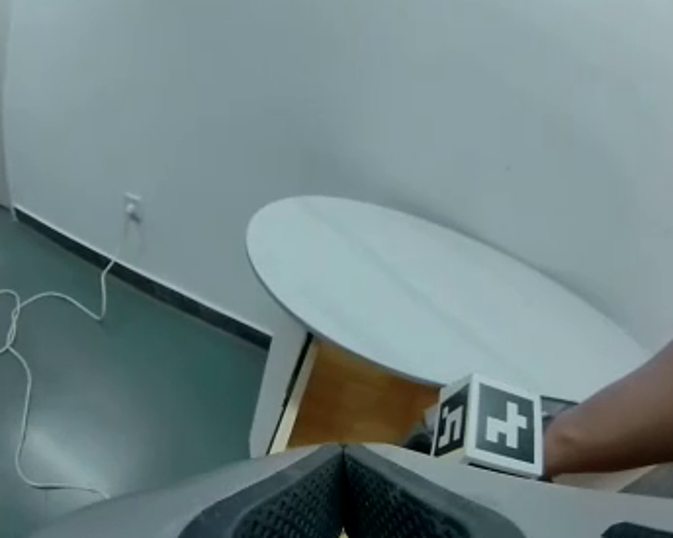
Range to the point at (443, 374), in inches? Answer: The point at (443, 374) sits about 11.3 in away.
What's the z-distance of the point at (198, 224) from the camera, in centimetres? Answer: 103.7 cm or so.
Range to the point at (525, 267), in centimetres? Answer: About 78.6 cm from the camera.
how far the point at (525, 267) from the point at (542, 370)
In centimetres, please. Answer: It comes to 52.7 cm.
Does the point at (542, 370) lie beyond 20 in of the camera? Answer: No.
